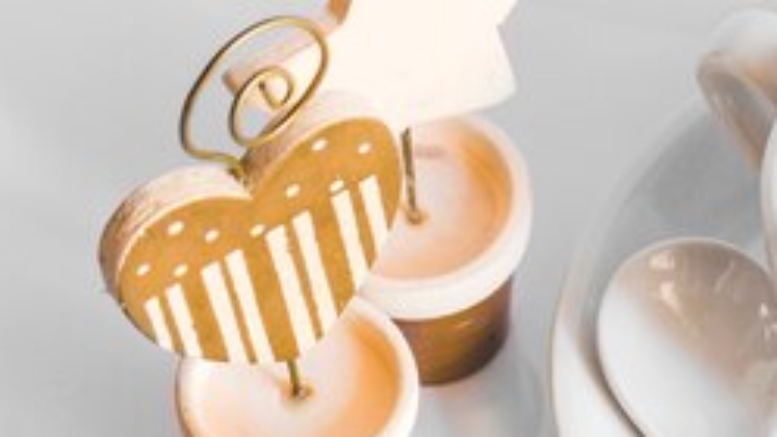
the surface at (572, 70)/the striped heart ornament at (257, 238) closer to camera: striped heart ornament at (257, 238)
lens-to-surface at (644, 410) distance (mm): 566
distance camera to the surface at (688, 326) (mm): 572
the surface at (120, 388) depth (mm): 590
